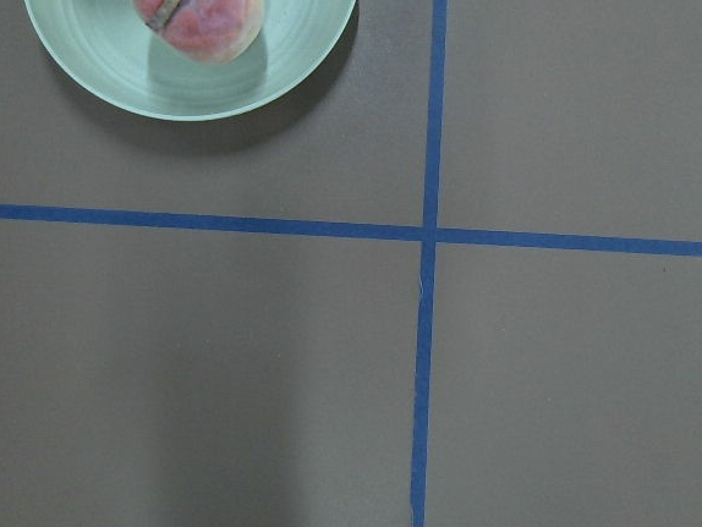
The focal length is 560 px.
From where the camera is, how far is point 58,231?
39.7cm

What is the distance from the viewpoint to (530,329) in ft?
1.313

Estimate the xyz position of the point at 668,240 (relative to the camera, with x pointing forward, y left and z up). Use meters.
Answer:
(0.409, -0.230, 0.017)

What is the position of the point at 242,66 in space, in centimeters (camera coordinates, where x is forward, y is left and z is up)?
(40.5, 7.7, 14.1)

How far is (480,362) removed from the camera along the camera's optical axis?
397 millimetres

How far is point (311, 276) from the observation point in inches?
15.72

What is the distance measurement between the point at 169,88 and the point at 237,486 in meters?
0.282

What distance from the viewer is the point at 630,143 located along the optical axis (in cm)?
41.5

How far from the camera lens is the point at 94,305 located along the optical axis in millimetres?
393

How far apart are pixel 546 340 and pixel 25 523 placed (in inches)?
14.97

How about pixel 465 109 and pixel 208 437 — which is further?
pixel 465 109

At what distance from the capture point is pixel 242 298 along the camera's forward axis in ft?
1.301

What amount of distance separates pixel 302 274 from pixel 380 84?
150mm

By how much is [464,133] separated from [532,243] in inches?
3.69

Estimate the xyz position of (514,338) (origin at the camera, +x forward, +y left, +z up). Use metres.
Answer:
(0.399, -0.116, -0.053)

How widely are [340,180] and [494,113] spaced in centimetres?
12.3

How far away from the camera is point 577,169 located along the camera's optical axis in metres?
0.412

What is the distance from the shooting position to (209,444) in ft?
1.269

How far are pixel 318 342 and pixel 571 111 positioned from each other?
0.250 m
